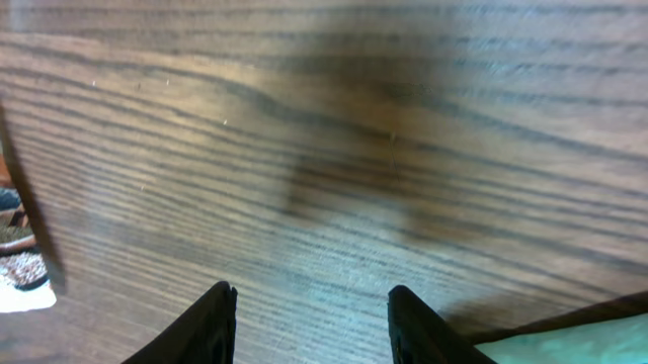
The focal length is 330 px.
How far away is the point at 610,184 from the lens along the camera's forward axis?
93 millimetres

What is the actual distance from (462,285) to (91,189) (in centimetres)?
15.4

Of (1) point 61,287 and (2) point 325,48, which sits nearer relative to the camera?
(2) point 325,48

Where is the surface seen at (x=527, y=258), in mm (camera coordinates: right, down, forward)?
(66, 25, 104)

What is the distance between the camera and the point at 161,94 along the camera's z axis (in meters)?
0.120

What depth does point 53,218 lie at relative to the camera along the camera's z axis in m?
0.151

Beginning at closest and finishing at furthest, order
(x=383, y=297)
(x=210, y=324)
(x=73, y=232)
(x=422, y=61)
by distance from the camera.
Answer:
(x=210, y=324) → (x=422, y=61) → (x=383, y=297) → (x=73, y=232)

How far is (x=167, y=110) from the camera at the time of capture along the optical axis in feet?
0.397

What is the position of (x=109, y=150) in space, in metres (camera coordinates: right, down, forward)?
(-0.086, -0.012, 0.133)

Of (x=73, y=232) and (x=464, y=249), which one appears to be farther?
(x=73, y=232)

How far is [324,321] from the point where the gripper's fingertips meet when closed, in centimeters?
4.1

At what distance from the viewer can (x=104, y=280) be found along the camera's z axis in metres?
0.154

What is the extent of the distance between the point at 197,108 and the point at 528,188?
0.368 ft

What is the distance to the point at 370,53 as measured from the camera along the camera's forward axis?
0.099 meters

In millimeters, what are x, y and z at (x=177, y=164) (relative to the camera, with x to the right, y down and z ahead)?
(-55, -6, 126)

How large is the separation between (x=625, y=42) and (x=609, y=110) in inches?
0.67

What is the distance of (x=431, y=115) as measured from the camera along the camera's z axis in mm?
100

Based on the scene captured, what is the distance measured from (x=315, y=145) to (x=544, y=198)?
7.3cm

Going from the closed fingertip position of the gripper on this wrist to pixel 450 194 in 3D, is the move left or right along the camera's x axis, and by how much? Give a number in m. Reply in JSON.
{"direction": "right", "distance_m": 0.041}

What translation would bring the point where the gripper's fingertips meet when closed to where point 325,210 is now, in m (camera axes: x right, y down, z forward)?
(0.002, -0.024, 0.022)

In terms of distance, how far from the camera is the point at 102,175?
137 mm

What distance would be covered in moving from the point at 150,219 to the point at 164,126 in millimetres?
41

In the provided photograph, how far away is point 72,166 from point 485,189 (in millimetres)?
162

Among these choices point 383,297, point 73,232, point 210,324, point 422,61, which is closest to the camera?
point 210,324

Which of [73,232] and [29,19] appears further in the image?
[73,232]

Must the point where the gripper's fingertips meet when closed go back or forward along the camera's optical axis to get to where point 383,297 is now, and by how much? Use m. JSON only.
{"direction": "forward", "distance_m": 0.026}

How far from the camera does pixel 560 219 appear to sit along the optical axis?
0.324ft
